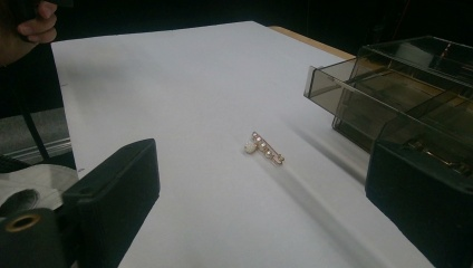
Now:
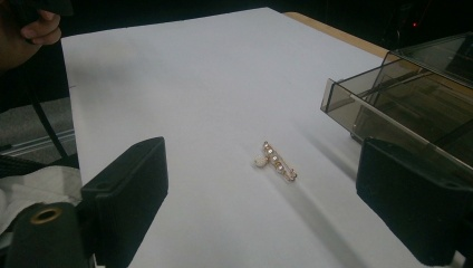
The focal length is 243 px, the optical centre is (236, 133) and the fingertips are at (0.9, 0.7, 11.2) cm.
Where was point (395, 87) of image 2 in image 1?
[369, 80]
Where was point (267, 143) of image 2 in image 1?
[255, 133]
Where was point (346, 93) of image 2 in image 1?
[327, 77]
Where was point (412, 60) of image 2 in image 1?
[381, 55]
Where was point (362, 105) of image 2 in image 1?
[342, 90]
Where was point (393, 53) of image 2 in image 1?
[365, 48]
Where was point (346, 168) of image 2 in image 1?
[329, 153]
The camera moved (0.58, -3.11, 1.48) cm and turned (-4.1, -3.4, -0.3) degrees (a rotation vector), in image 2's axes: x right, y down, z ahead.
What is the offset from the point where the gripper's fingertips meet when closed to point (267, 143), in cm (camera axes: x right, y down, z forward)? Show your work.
Same point in image 1: (255, 133)
Lens distortion: small
Without the rotation = (255, 133) rotated by (4.1, 3.4, 0.3) degrees = (270, 116)
Parallax in y = 116 - 143 = -27 px
Pixels from centre = 116 - 133 = -17 px
Depth = (focal length × move down - pixels from centre × move ahead) / parallax = (243 × (-3.11) - (-17) × 1.48) / (-27) = (-755.73 - (-25.16)) / (-27) = -730.57 / (-27) = 27.1 cm
Right of the camera = (x - centre x) × depth / focal length = (267 - 236) × 27.1 / 243 = 3.5 cm
Down from the camera = (y - centre y) × depth / focal length = (143 - 133) × 27.1 / 243 = 1.1 cm
Offset = (right, down, depth) - fingertips = (3.5, 1.1, 27.1) - (0.9, 0.7, 11.2) = (2.6, 0.4, 15.9) cm
Between the fingers? no
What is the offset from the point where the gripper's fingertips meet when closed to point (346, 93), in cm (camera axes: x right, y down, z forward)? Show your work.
Same point in image 1: (327, 77)
Lens distortion: small
Without the rotation = (327, 77) rotated by (4.1, 3.4, 0.3) degrees = (346, 57)
Parallax in y = 57 - 93 = -36 px
Pixels from centre = 57 - 133 = -76 px
Depth = (focal length × move down - pixels from centre × move ahead) / parallax = (243 × (-3.11) - (-76) × 1.48) / (-36) = (-755.73 - (-112.48)) / (-36) = -643.25 / (-36) = 17.9 cm
Right of the camera = (x - centre x) × depth / focal length = (346 - 236) × 17.9 / 243 = 8.1 cm
Down from the camera = (y - centre y) × depth / focal length = (93 - 133) × 17.9 / 243 = -2.9 cm
Offset = (right, down, depth) - fingertips = (8.1, -2.9, 17.9) - (0.9, 0.7, 11.2) = (7.2, -3.6, 6.7) cm
Between the fingers? no
